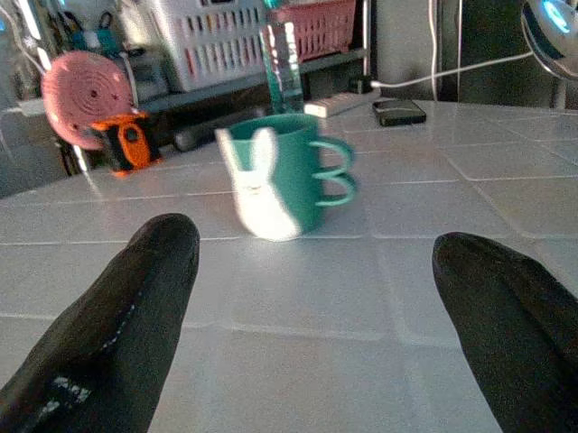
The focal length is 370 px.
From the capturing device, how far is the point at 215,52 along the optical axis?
656 mm

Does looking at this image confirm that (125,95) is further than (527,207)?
Yes

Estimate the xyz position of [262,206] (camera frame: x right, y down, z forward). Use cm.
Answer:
(-2.2, -0.7, 27.4)

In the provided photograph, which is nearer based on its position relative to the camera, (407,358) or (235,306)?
(407,358)

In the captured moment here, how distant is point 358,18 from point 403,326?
33.82 inches

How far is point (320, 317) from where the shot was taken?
21.8cm

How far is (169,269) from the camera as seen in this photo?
0.078 meters

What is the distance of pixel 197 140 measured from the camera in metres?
0.585

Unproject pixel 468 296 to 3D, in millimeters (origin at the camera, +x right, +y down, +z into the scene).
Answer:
(41, 19, 84)

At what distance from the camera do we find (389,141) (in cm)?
49.0

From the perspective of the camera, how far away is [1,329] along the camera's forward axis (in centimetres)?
25.5

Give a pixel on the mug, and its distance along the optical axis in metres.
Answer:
(280,173), 0.259 metres

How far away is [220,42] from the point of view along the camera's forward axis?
0.658 metres

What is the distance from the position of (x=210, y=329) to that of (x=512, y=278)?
0.185 m

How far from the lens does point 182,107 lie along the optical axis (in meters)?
0.694

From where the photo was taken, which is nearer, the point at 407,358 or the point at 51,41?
the point at 407,358

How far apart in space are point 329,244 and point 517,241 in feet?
0.437

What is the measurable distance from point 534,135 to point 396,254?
0.981ft
